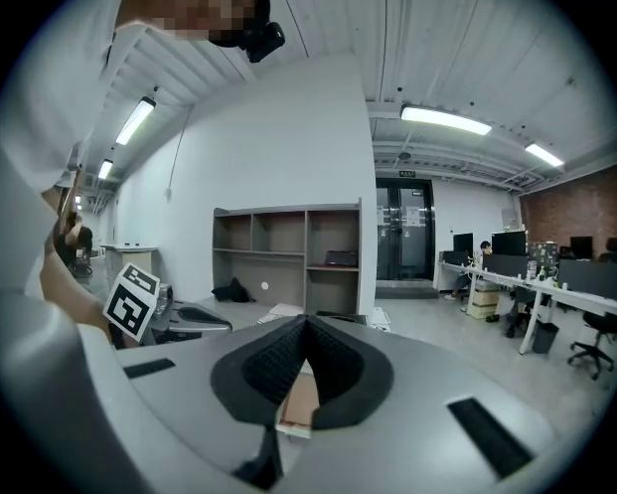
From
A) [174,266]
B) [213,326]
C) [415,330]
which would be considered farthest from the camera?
[415,330]

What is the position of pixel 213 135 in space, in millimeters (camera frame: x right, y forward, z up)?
(-892, 1062, 1037)

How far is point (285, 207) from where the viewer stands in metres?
0.844

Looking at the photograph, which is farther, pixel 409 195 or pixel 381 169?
pixel 409 195

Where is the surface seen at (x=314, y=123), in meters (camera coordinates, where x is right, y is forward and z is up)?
(0.040, 0.818, 0.810)

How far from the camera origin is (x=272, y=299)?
0.907m

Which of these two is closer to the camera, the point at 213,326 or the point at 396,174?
the point at 213,326

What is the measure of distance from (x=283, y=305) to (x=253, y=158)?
1.006 metres

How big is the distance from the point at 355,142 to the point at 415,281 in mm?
3478

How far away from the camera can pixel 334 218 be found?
0.798 metres

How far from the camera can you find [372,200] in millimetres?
745

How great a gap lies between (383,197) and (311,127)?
3009 mm

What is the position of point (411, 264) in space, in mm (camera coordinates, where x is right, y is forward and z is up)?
(2418, 3106, -427)

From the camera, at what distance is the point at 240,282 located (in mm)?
962

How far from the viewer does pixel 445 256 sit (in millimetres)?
2519

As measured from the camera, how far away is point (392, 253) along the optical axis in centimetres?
321.5

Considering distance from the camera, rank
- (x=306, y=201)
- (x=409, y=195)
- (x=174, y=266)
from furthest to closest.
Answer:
(x=409, y=195)
(x=174, y=266)
(x=306, y=201)

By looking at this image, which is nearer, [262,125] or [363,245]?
[363,245]

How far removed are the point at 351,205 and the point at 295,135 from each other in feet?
1.991

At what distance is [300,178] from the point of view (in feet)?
2.774

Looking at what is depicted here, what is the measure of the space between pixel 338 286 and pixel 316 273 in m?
0.139

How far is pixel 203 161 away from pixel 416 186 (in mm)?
4128

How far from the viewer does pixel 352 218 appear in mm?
774
